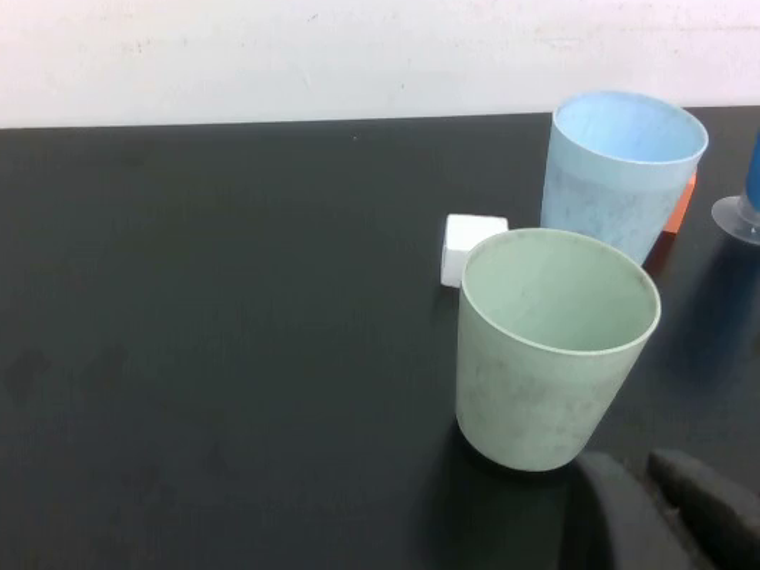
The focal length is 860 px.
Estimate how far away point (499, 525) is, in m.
0.363
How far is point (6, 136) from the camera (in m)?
0.612
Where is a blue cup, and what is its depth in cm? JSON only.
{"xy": [612, 164], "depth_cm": 43.9}
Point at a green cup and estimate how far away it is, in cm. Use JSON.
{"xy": [558, 311], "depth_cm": 38.9}
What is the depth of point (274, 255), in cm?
50.9
